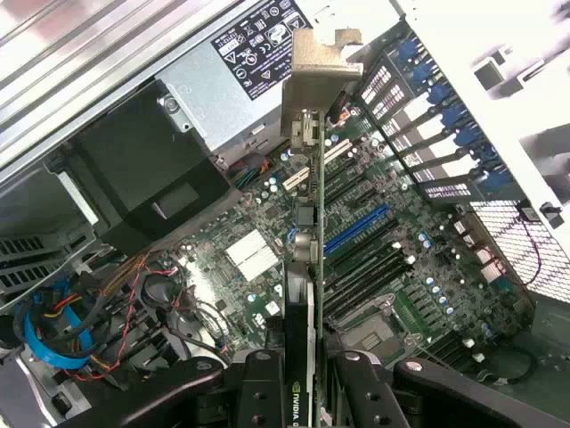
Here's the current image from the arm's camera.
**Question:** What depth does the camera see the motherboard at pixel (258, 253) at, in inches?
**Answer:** 15.4 in

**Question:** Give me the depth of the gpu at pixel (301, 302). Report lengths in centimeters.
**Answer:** 13.2 cm

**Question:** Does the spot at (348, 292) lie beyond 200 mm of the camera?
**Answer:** yes

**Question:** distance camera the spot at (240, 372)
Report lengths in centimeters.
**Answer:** 10.2 cm

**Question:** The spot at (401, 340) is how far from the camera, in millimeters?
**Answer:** 394 mm

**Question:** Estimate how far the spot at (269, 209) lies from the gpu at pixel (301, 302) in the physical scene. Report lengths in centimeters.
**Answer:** 26.2 cm

